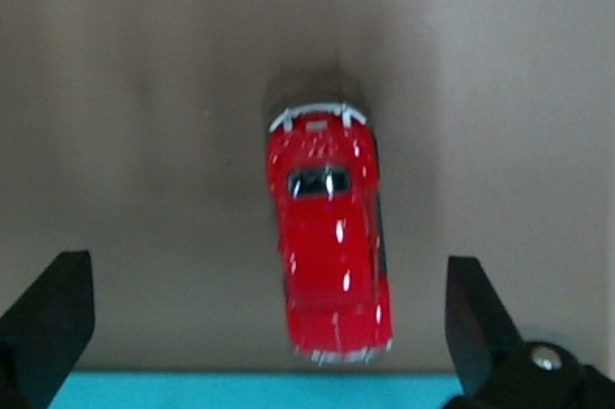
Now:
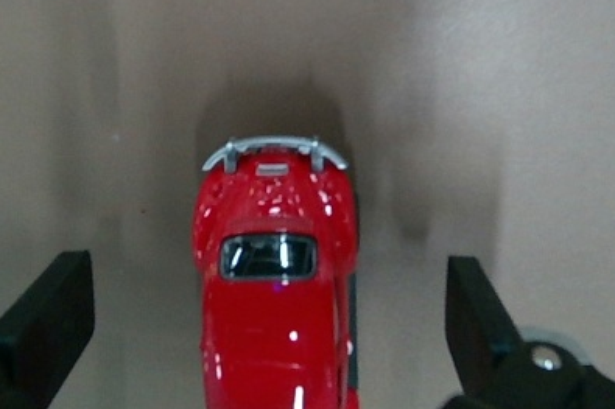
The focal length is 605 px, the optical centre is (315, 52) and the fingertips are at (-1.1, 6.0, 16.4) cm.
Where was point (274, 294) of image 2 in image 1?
[325, 210]
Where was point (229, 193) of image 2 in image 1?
[289, 145]
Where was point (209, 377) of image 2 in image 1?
[286, 270]
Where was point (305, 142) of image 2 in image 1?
[337, 106]
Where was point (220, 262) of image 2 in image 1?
[287, 190]
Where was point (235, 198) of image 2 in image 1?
[294, 148]
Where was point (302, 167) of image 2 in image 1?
[337, 124]
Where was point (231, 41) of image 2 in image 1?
[280, 41]
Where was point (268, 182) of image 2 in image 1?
[314, 136]
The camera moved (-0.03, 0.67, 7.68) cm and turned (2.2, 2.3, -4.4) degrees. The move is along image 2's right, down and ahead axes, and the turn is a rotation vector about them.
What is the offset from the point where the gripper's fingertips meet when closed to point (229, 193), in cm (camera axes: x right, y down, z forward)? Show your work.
Same point in image 1: (289, 145)
Lens distortion: small
With the camera's turn undone = (289, 145) rotated by (-2.2, -2.3, 4.4) degrees = (256, 166)
Parallax in x = 256 - 229 = 27 px
Pixels from centre = 256 - 315 = -59 px
Depth = (focal length * move right - pixels from centre * move ahead) / parallax = (605 * (-0.03) - (-59) * 7.68) / 27 = (-18.15 - (-453.12)) / 27 = 434.97 / 27 = 16.1 cm
Right of the camera = (x - centre x) * depth / focal length = (229 - 315) * 16.1 / 605 = -2.3 cm
Down from the camera = (y - centre y) * depth / focal length = (193 - 52) * 16.1 / 605 = 3.8 cm
From the fingertips = (right, down, depth) - fingertips = (-2.3, 3.8, 16.1) - (-1.1, 6.0, 16.4) = (-1.2, -2.2, -0.3) cm
Would the fingertips close on that exact spot? no
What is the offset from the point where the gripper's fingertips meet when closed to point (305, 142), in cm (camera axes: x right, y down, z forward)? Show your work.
Same point in image 1: (337, 106)
Lens distortion: small
With the camera's turn undone = (337, 106) rotated by (-2.2, -2.3, 4.4) degrees = (308, 130)
Parallax in y = 130 - 142 = -12 px
Pixels from centre = 130 - 52 = 78 px
Depth = (focal length * move down - pixels from centre * move ahead) / parallax = (605 * 0.67 - 78 * 7.68) / (-12) = (405.35 - 599.04) / (-12) = -193.69 / (-12) = 16.1 cm
Right of the camera = (x - centre x) * depth / focal length = (305 - 315) * 16.1 / 605 = -0.3 cm
Down from the camera = (y - centre y) * depth / focal length = (142 - 52) * 16.1 / 605 = 2.4 cm
From the fingertips = (right, down, depth) - fingertips = (-0.3, 2.4, 16.1) - (-1.1, 6.0, 16.4) = (0.8, -3.6, -0.3) cm
Would the fingertips close on that exact spot? no
